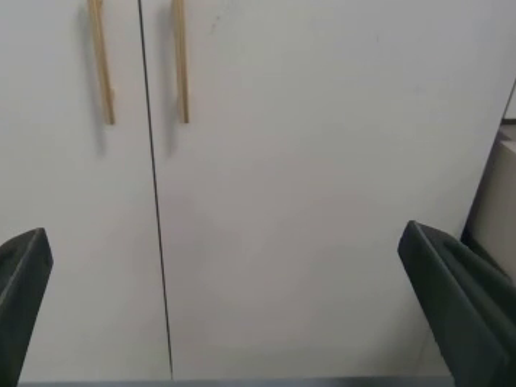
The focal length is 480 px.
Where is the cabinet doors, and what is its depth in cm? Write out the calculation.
Location: (310, 170)
Edge pixels: (158, 186), (474, 186)
Apparent size = 474 − 158 = 316 px
True size ≈ 36.6 cm
Distance from the camera = focal length × true size ÷ apparent size = 480 × 36.6 ÷ 316 = 55.6 cm
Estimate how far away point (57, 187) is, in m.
0.547
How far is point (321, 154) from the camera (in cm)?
52.5
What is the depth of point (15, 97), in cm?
48.7
